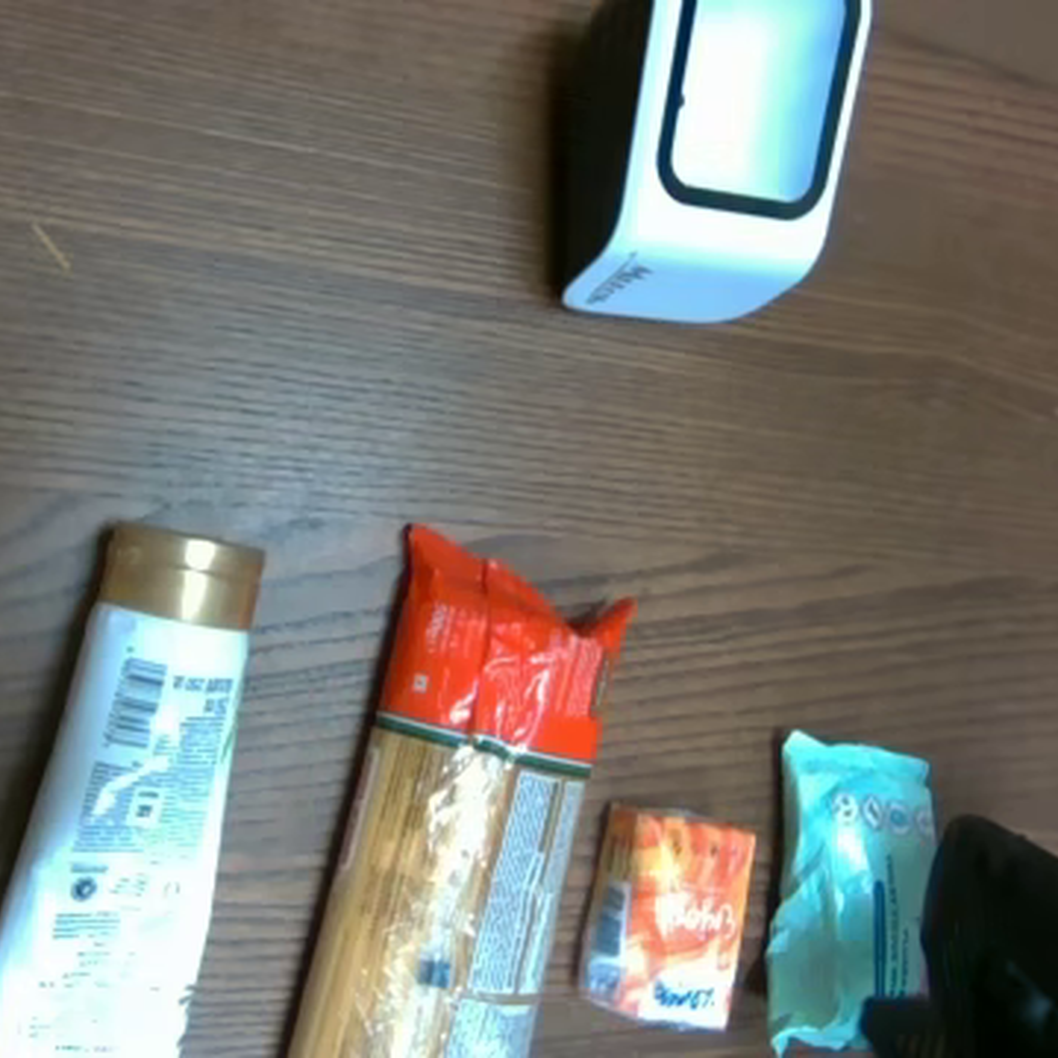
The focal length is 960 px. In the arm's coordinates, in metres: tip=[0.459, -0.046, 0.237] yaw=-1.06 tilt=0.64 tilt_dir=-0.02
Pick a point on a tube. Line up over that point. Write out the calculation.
Tube: pixel (98, 938)
Spot straight below the gripper: (162, 695)
Error right in the picture: about -0.015 m
Error up in the picture: about -0.073 m
Picture right, in the arm's axes = (cos(yaw), sin(yaw)) = (cos(-1.06), sin(-1.06)) = (0.489, -0.872)
Picture up, in the arm's axes = (-sin(yaw), cos(yaw)) = (0.872, 0.489)
Move = error right * picture right + error up * picture up = -0.015 * (0.489, -0.872) + (-0.073) * (0.872, 0.489) = (-0.071, -0.023) m
New position = tip + move = (0.459, -0.046) + (-0.071, -0.023) = (0.388, -0.069) m
Length of the move = sqrt((-0.071)^2 + (-0.023)^2) = 0.075 m
Lined up to begin with (within 0.02 m)? 0.075 >= 0.02, so no
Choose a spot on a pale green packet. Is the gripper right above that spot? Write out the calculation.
Pale green packet: pixel (856, 794)
Spot straight below the gripper: (162, 695)
Error right in the picture: about 0.295 m
Error up in the picture: about -0.050 m
Picture right, in the arm's axes = (cos(yaw), sin(yaw)) = (cos(-1.06), sin(-1.06)) = (0.489, -0.872)
Picture up, in the arm's axes = (-sin(yaw), cos(yaw)) = (0.872, 0.489)
Move = error right * picture right + error up * picture up = 0.295 * (0.489, -0.872) + (-0.050) * (0.872, 0.489) = (0.101, -0.282) m
New position = tip + move = (0.459, -0.046) + (0.101, -0.282) = (0.560, -0.328) m
Length of the move = sqrt(0.101^2 + (-0.282)^2) = 0.300 m
Lined up (within 0.02 m)? 0.300 >= 0.02, so no
